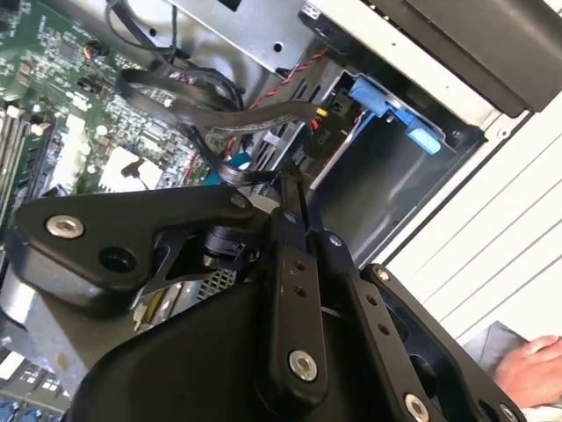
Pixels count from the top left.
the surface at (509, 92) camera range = 13.7 cm
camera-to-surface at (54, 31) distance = 26.7 cm
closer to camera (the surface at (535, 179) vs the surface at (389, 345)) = the surface at (389, 345)
